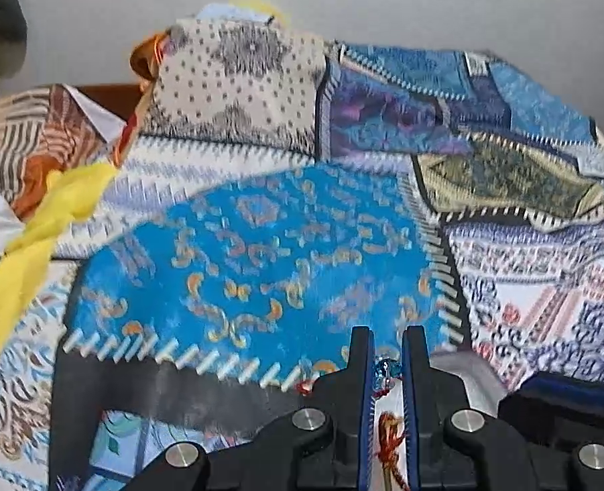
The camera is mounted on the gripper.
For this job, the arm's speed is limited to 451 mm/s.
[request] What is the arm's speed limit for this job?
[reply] 451 mm/s
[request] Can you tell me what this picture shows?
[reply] A black gripper is in front of a colourful patchwork of patterned fabrics, with a small shiny item and some red string visible around its fingers.
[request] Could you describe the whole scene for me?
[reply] Patches of printed fabric in blue, cream, purple, olive and white fill most of the view, with a plain grey surface behind them at the top. Yellow and orange-brown cloth shows on the left side. At the bottom, the two dark fingers of a gripper reach in, with something small and shiny and a bit of red string near them.
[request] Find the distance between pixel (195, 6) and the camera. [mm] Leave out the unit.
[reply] 1166
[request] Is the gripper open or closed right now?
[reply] It is nearly closed, with a narrow gap between its fingers.
